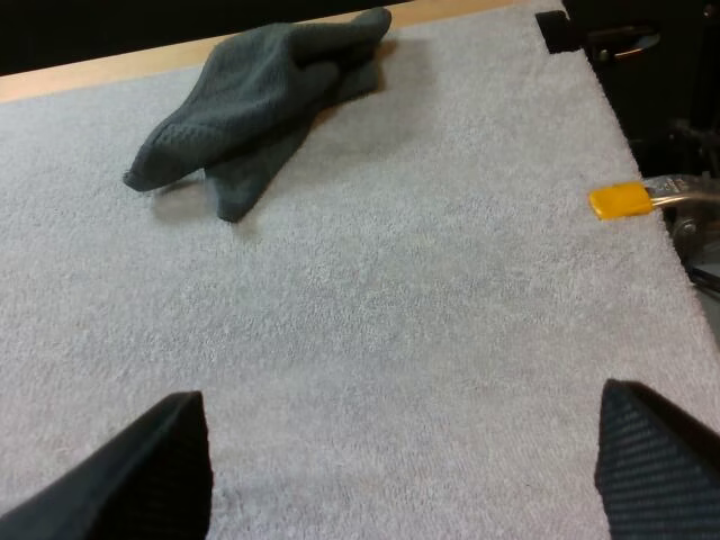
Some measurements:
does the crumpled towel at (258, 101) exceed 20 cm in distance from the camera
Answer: yes
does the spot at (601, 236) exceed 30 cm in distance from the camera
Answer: yes
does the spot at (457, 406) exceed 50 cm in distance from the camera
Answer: no
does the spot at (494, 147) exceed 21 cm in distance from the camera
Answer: yes
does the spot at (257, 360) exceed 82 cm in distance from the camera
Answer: no
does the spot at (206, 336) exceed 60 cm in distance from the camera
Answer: no
